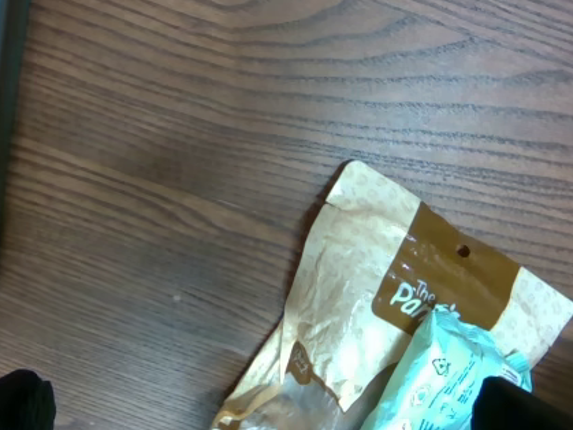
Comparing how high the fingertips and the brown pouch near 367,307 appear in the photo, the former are lower.
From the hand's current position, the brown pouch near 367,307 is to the right.
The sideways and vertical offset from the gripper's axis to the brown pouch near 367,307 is 55 mm right and 54 mm down.
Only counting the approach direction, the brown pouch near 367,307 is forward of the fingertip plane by 111 mm.
